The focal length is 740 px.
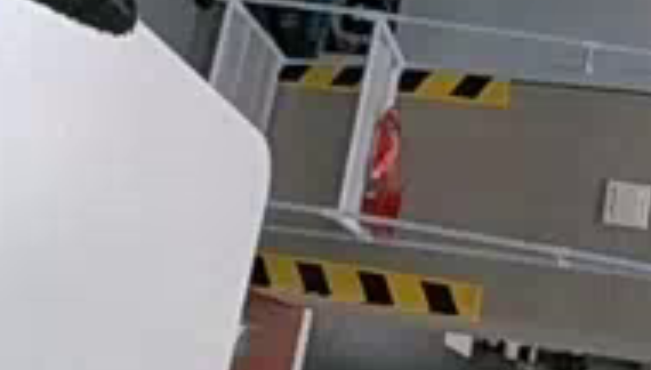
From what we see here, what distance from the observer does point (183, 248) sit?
0.477 m

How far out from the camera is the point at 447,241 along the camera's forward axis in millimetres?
2059

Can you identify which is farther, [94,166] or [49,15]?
[94,166]

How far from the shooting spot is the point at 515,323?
203.2 centimetres

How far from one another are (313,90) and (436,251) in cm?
64.9

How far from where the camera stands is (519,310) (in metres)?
1.973

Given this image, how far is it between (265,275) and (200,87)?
1802 mm

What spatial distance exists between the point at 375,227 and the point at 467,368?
249.05 inches

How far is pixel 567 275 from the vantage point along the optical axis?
1950mm

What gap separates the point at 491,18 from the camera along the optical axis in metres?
2.307

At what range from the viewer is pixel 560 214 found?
6.596 feet

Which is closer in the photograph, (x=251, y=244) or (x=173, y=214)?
(x=173, y=214)

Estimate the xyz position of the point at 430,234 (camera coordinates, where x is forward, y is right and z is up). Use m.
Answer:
(2.063, 0.297, -0.141)

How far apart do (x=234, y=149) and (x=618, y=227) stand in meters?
1.675

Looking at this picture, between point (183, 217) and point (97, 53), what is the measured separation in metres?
0.126

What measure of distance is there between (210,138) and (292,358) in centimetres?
260.6

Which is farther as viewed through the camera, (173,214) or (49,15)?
(173,214)

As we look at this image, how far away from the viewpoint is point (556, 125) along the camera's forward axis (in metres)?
2.090

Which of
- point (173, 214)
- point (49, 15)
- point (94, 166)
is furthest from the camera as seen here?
point (173, 214)

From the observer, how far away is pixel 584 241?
6.462ft

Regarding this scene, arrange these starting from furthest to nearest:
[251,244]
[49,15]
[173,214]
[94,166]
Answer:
[251,244] → [173,214] → [94,166] → [49,15]

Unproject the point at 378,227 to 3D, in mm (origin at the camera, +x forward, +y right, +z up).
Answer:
(2032, 150, -119)

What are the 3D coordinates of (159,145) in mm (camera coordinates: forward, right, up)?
(441, -93, 22)
